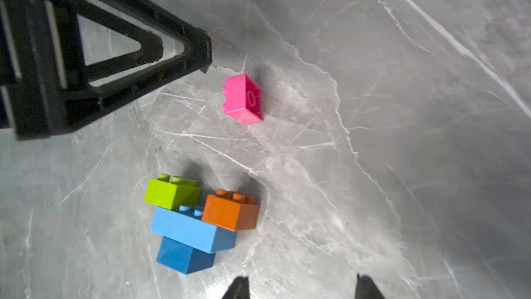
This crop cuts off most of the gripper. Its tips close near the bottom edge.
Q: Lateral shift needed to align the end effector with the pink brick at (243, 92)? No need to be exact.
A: Something like 0.04 m to the left.
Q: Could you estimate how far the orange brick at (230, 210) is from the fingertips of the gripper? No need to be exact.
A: Something like 0.11 m.
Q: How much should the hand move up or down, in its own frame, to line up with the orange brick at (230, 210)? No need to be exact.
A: It's 0.04 m down in the gripper's frame.
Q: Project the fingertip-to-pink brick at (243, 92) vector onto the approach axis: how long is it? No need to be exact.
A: 0.15 m ahead.
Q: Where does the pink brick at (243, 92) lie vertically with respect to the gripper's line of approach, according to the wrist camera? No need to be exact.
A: The pink brick at (243, 92) is 0.03 m up.
